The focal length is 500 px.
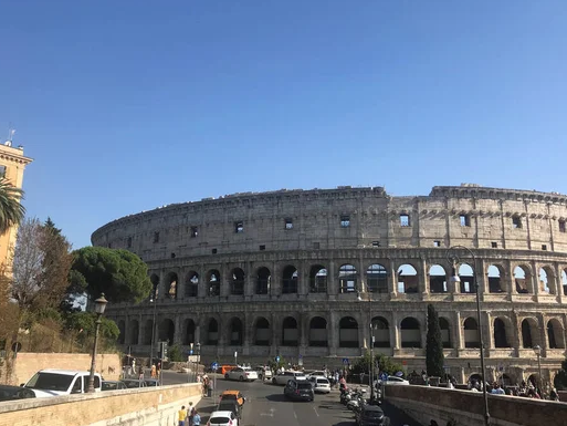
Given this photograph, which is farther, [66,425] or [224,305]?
[224,305]

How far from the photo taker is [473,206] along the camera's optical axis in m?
58.5

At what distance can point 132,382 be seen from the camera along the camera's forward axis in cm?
2613

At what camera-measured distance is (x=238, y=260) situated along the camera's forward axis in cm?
6107

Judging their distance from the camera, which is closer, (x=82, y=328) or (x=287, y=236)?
(x=82, y=328)

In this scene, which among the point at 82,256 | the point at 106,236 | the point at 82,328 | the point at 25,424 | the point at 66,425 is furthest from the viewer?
the point at 106,236

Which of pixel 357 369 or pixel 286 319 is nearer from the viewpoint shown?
pixel 357 369

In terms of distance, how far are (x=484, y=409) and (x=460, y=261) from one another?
131 ft

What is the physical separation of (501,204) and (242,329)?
3460cm

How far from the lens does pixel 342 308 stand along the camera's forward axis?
5649cm

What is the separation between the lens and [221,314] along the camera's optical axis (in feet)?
198

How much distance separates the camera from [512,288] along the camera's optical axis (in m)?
56.6

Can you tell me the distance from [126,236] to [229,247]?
19.5m

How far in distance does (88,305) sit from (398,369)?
3681 cm

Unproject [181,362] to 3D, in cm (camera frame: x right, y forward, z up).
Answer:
(-1154, 5671, -1694)

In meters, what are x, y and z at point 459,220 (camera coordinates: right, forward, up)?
(20.82, 58.45, -0.92)

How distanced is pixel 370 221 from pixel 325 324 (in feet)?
45.0

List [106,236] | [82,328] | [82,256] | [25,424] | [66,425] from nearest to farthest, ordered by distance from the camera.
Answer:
[25,424]
[66,425]
[82,328]
[82,256]
[106,236]

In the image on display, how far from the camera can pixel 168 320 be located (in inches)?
2595

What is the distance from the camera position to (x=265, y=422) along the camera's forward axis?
28.1 m

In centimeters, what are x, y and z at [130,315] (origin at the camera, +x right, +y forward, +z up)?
(-2083, 6815, -1404)

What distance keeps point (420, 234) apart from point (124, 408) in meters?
45.6

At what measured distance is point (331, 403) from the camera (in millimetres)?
36047
